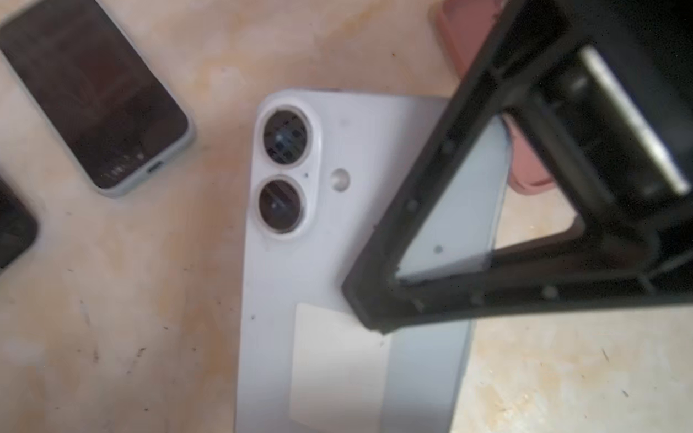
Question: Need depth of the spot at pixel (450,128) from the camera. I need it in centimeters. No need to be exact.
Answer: Approximately 8 centimeters.

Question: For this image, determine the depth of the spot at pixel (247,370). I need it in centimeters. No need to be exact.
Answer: 12 centimeters from the camera.

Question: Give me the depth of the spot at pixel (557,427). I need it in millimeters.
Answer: Looks like 211 millimeters.

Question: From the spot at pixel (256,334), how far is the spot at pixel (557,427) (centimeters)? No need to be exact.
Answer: Somewhere around 19 centimeters.

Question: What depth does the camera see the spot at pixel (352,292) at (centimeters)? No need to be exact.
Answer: Maybe 10 centimeters.

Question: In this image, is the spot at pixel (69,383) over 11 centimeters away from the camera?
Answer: yes

